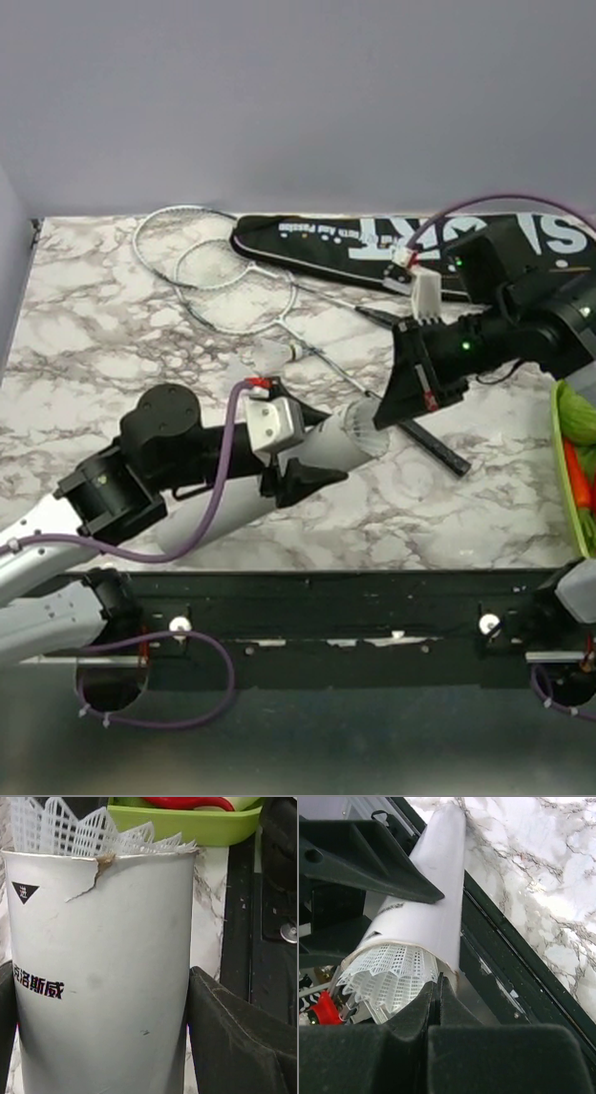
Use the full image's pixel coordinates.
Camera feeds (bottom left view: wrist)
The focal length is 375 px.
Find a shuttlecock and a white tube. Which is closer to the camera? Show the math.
Shuttlecock: at (64, 829), depth ~ 12.9 cm
White tube: at (98, 1011), depth ~ 10.9 cm
Comparison: 10.9 < 12.9
Closer: white tube
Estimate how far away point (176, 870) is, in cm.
10.8
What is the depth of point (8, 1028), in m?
0.127
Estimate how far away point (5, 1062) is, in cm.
12.4
